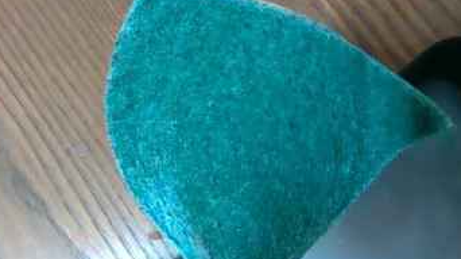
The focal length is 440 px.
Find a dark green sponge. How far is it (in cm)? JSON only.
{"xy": [263, 119], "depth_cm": 8.4}
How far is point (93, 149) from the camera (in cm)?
24.2
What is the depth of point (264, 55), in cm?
8.6
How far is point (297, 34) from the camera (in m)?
0.088
